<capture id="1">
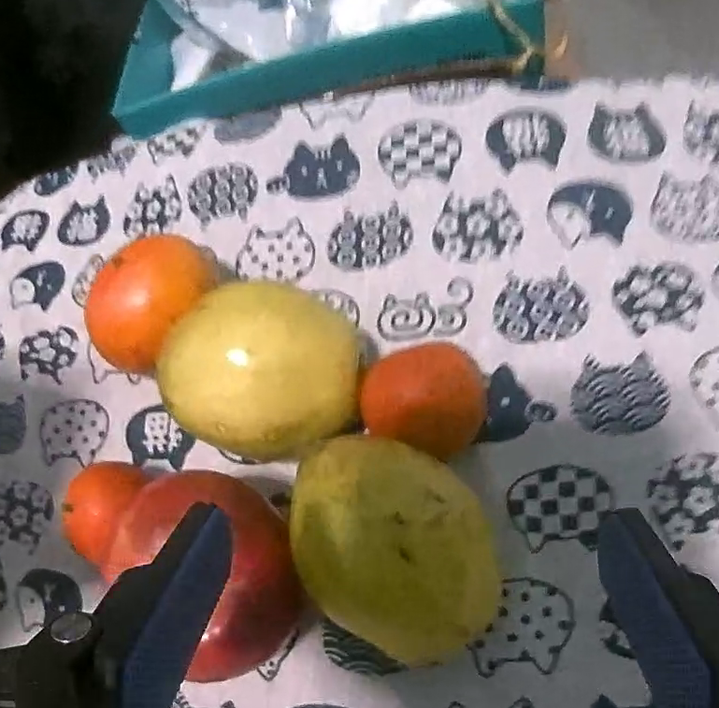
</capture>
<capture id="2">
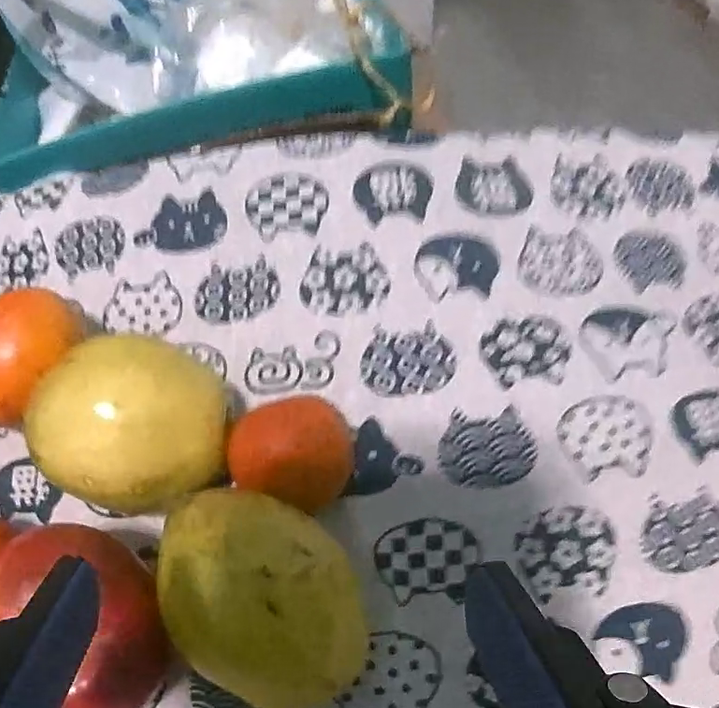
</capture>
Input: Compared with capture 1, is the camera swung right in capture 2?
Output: Yes
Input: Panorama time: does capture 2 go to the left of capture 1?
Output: No
